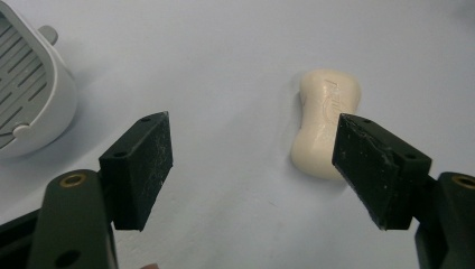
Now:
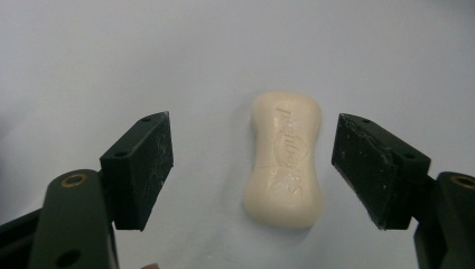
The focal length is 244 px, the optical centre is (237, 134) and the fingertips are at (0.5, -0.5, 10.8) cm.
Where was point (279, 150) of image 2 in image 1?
[326, 111]
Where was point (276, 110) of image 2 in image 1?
[324, 81]
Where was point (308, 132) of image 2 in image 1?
[351, 101]
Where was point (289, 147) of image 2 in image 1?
[335, 110]
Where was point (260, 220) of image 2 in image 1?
[304, 171]
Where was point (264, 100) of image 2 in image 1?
[314, 74]
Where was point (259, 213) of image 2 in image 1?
[304, 164]
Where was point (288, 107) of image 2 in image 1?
[335, 79]
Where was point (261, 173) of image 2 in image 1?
[311, 127]
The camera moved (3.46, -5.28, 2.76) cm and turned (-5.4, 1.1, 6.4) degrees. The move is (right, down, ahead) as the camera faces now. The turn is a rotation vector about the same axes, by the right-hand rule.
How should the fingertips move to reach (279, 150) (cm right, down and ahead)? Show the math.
In image 1: (326, 111)
Lens distortion: small
Corrected for the turn = (326, 111) rotated by (5.4, -1.1, -6.4) degrees = (318, 78)
Shift in y = 78 − 150 = -72 px
Pixels from centre = 78 − 134 = -56 px
Depth = (focal length × move down − pixels from centre × move ahead) / shift = (244 × (-5.28) − (-56) × 2.76) / (-72) = (-1288.32 − (-154.56)) / (-72) = -1133.76 / (-72) = 15.7 cm
Right of the camera = (x − centre x) × depth / focal length = (279 − 237) × 15.7 / 244 = 2.7 cm
Down from the camera = (y − centre y) × depth / focal length = (150 − 134) × 15.7 / 244 = 1.0 cm
Offset = (right, down, depth) − fingertips = (2.7, 1.0, 15.7) − (0.5, -0.5, 10.8) = (2.2, 1.5, 4.9) cm
Would the fingertips close on that exact spot? no
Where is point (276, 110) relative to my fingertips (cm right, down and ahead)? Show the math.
In image 1: (324, 81)
Lens distortion: small
Corrected for the turn = (324, 81) rotated by (5.4, -1.1, -6.4) degrees = (313, 47)
Shift in y = 47 − 110 = -63 px
Pixels from centre = 47 − 134 = -87 px
Depth = (focal length × move down − pixels from centre × move ahead) / shift = (244 × (-5.28) − (-87) × 2.76) / (-63) = (-1288.32 − (-240.12)) / (-63) = -1048.2 / (-63) = 16.6 cm
Right of the camera = (x − centre x) × depth / focal length = (276 − 237) × 16.6 / 244 = 2.7 cm
Down from the camera = (y − centre y) × depth / focal length = (110 − 134) × 16.6 / 244 = -1.6 cm
Offset = (right, down, depth) − fingertips = (2.7, -1.6, 16.6) − (0.5, -0.5, 10.8) = (2.2, -1.1, 5.8) cm
Would the fingertips close on that exact spot? no
